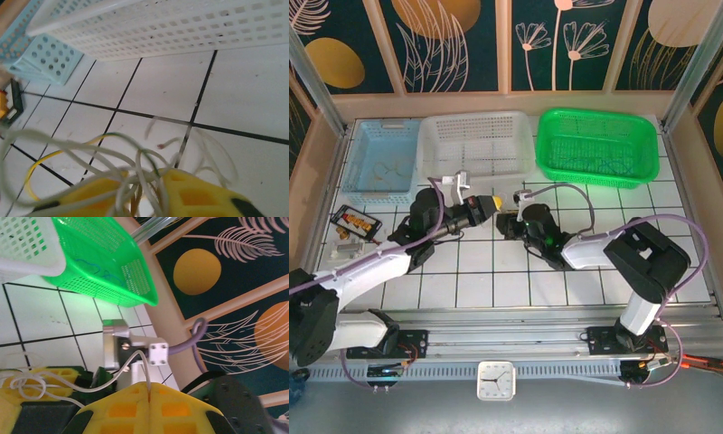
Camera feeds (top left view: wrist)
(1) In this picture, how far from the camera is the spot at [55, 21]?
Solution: That's 0.195 meters.
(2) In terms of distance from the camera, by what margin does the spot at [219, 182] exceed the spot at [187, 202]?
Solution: It's 0.078 meters deeper.
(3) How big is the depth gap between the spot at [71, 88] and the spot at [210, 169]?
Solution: 0.170 meters, approximately.
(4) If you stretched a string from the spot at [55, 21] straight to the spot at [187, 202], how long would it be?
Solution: Estimated: 0.204 meters.
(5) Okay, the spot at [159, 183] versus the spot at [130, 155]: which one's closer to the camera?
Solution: The spot at [159, 183] is closer to the camera.
